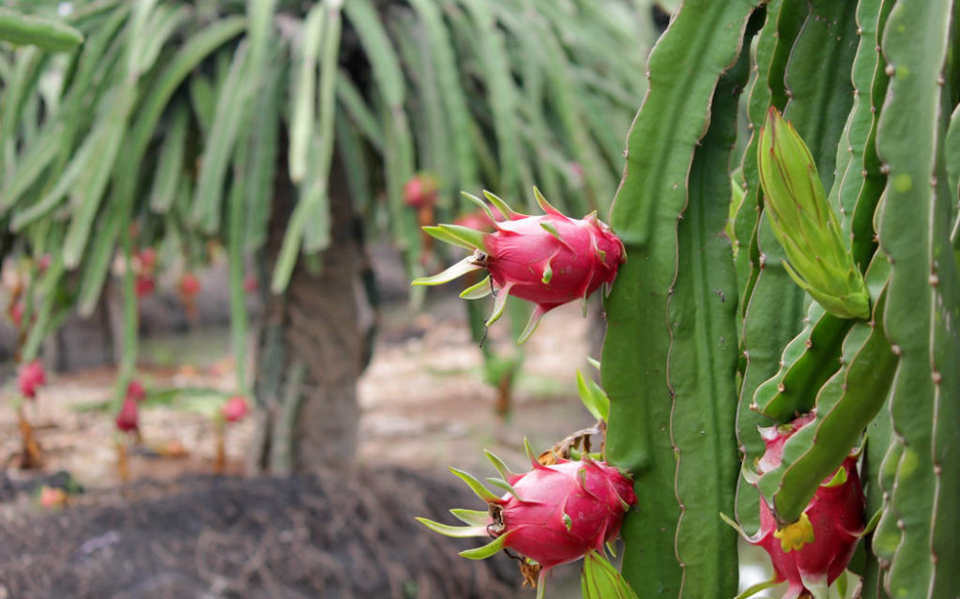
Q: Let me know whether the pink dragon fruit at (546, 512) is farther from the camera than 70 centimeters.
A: yes
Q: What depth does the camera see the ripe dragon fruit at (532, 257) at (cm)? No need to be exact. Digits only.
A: 90
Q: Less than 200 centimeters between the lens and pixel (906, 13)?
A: yes
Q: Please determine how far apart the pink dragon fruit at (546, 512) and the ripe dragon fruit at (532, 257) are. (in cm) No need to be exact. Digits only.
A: 17
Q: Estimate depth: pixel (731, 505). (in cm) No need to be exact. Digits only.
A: 92
